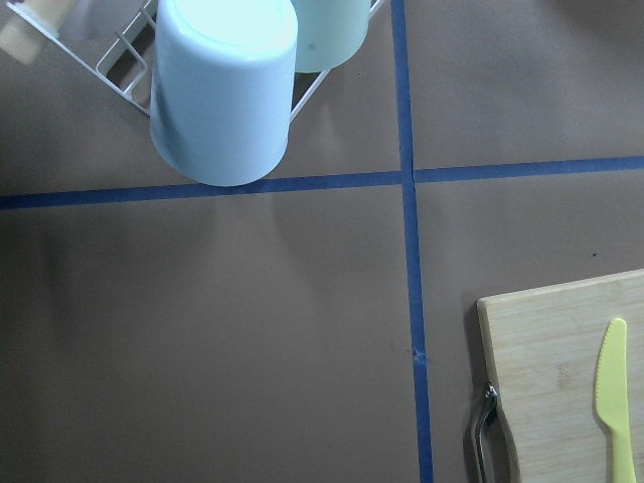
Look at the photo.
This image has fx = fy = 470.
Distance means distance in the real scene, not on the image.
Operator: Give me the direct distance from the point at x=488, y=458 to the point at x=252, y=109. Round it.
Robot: ~30 cm
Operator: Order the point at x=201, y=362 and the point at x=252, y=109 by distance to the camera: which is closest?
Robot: The point at x=252, y=109 is the nearer one.
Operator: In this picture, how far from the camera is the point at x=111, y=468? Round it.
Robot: Roughly 34 cm from the viewpoint.
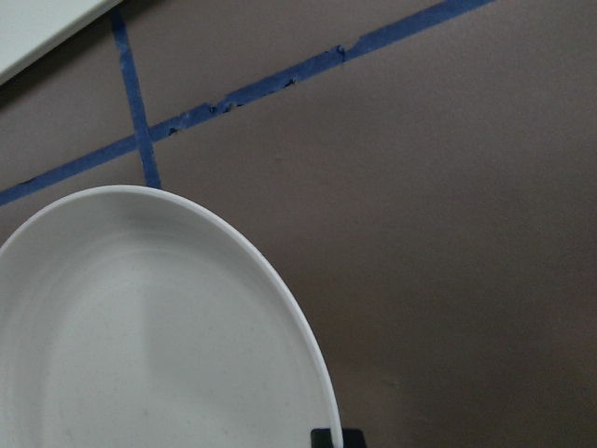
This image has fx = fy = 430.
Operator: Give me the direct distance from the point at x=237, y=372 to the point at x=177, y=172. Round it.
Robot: ~12 cm
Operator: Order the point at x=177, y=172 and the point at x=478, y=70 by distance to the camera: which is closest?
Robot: The point at x=478, y=70 is the nearer one.
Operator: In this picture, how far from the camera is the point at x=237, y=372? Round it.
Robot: Roughly 19 cm from the viewpoint.
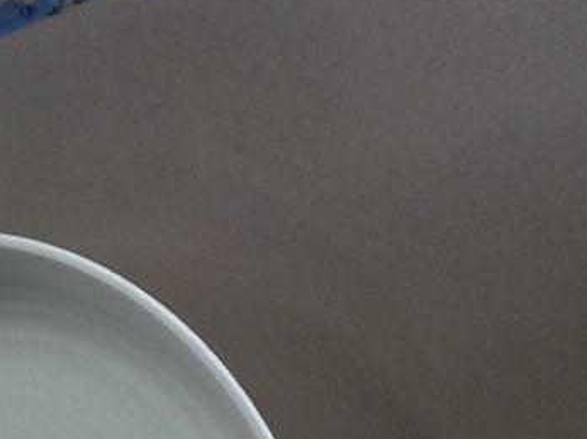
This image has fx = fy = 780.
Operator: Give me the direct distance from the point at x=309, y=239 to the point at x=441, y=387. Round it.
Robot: ~5 cm
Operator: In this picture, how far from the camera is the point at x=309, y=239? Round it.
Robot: Roughly 21 cm from the viewpoint.
